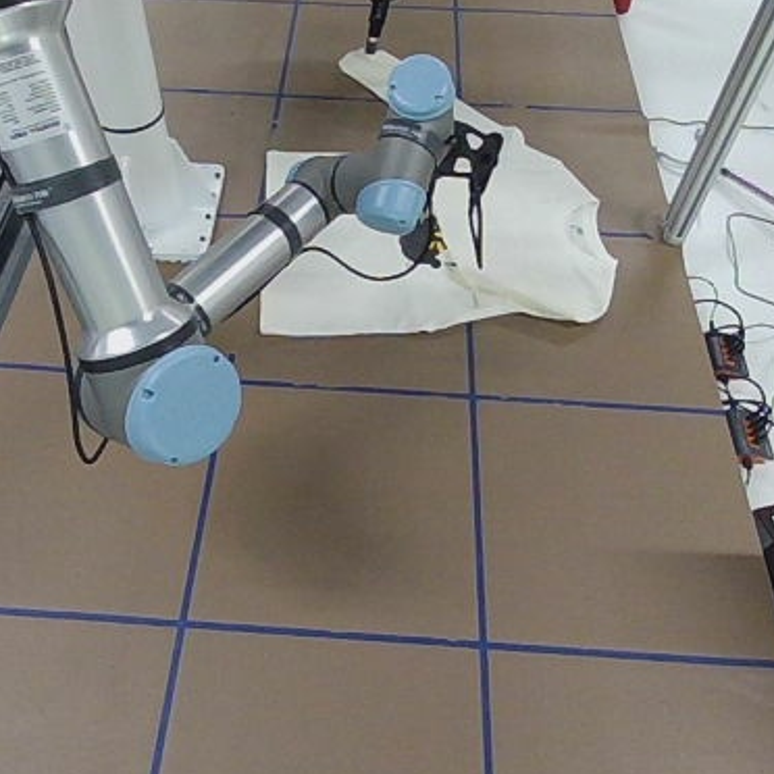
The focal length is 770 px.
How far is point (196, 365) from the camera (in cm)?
69.8
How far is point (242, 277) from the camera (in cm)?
90.6
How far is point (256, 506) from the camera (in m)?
1.121
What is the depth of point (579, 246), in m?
1.434
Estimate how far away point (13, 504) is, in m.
1.123
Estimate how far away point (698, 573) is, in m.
1.064
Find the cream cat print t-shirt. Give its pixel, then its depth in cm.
(546, 250), 143.6 cm
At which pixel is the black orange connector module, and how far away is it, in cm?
(727, 352), 137.9 cm
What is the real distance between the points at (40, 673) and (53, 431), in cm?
37.6
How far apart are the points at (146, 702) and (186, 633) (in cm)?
9.6
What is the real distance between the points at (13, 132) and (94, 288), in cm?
13.7
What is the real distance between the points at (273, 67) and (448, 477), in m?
1.133
